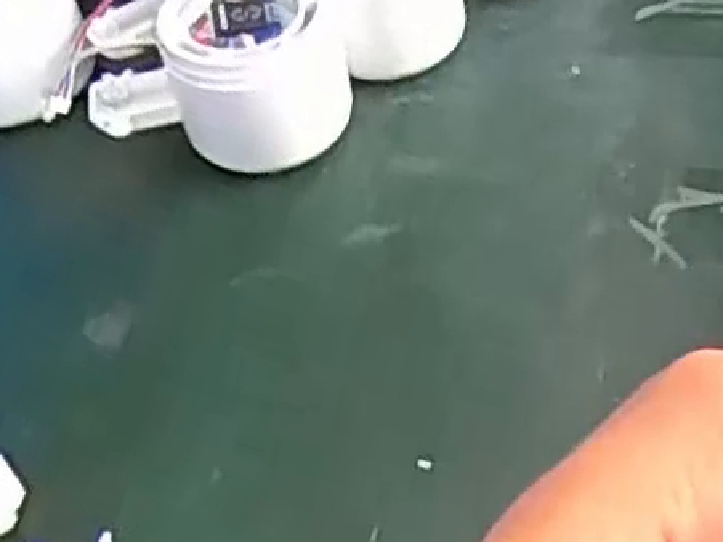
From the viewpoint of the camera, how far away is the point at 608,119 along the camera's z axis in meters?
0.38

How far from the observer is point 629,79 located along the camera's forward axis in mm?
396

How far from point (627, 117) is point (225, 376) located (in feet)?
0.53

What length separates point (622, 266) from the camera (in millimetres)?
343

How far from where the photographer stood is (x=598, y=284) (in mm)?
342

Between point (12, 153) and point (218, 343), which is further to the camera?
point (12, 153)

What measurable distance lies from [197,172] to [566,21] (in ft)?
0.49

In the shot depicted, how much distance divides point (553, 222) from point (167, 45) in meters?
0.14

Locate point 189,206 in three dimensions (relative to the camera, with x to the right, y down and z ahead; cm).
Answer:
(-5.5, -2.2, 38.5)

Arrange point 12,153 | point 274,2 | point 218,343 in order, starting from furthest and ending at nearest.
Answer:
1. point 12,153
2. point 274,2
3. point 218,343

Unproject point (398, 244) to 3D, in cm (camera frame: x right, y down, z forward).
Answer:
(1.2, -0.9, 36.5)

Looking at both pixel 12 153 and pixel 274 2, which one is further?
pixel 12 153

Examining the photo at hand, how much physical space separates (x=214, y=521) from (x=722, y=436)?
0.17 m

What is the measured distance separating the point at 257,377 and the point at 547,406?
3.19 inches

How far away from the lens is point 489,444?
0.31 m

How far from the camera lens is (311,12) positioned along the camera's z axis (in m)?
0.38

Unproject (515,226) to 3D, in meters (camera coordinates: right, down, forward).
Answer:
(0.049, -0.014, 0.361)

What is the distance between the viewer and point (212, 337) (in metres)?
0.34

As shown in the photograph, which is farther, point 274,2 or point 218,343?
point 274,2

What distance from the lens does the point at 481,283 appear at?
35.2 cm

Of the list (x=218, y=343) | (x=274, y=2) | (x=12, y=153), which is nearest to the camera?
(x=218, y=343)

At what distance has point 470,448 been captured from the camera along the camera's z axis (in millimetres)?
314

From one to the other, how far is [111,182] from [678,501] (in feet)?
0.90
